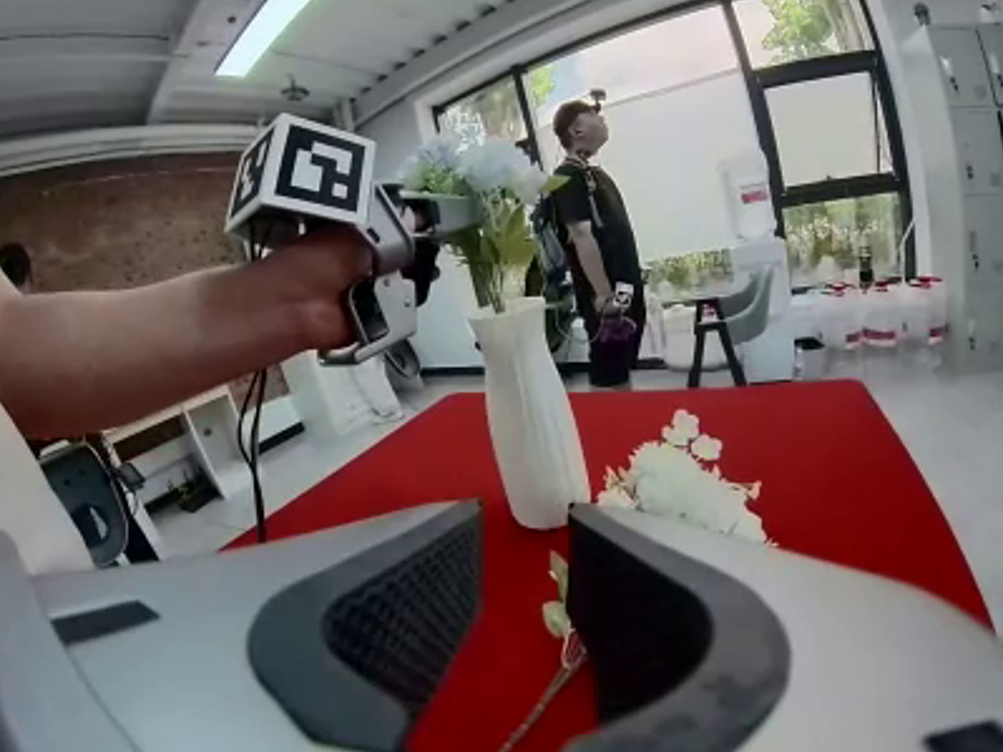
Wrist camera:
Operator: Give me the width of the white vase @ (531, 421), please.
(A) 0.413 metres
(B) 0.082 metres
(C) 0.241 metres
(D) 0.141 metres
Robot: (B) 0.082 metres
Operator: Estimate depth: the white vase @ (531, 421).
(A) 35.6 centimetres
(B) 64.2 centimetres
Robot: (A) 35.6 centimetres
